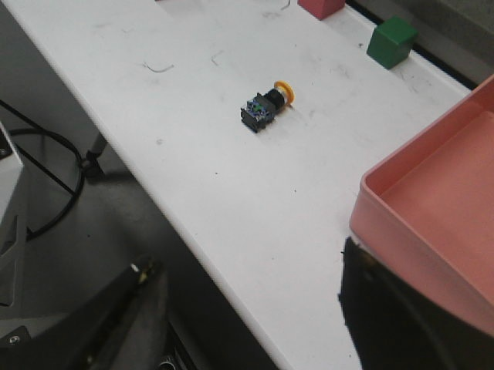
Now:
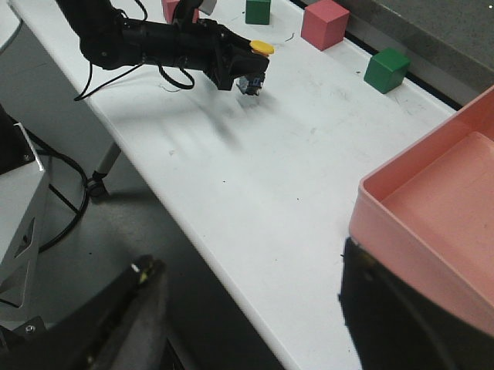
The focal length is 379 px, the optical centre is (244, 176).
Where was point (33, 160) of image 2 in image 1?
[11, 154]
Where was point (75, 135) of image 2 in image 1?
[67, 112]
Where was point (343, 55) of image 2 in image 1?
[345, 25]
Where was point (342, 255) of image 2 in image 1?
[342, 252]
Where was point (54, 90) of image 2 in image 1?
[43, 65]
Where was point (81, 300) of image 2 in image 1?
[81, 282]
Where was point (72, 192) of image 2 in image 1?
[66, 173]
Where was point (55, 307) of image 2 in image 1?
[56, 290]
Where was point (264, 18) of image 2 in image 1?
out of view
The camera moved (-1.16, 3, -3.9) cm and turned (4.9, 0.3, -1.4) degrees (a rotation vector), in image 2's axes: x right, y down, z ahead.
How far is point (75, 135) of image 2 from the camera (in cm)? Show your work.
Match in image 1: (67, 112)
Lens distortion: small
Without the rotation = (67, 112) rotated by (-4.9, -0.3, 1.4) degrees = (68, 141)
Disparity in x = 68 - 75 = -7 px, too small to triangulate
Depth by eye ≈ 159.6 cm
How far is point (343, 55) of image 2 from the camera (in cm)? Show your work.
Match in image 1: (345, 25)
Lens distortion: small
Without the rotation = (345, 25) rotated by (-4.9, -0.3, 1.4) degrees = (343, 64)
Disparity in y = 64 - 55 = 9 px, too small to triangulate
Depth by eye ≈ 71.6 cm
